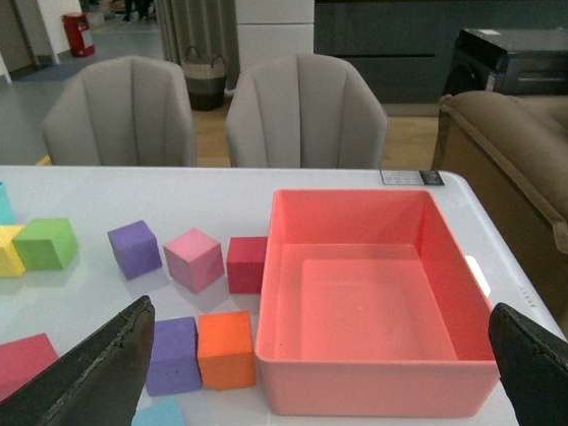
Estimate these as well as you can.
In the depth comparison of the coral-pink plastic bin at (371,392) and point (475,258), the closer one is the coral-pink plastic bin at (371,392).
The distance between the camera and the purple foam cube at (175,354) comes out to 42.4 centimetres.
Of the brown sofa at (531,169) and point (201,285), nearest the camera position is point (201,285).
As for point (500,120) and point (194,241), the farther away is point (500,120).
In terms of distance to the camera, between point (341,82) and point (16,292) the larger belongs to point (341,82).
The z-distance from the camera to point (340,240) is 68.2 centimetres.
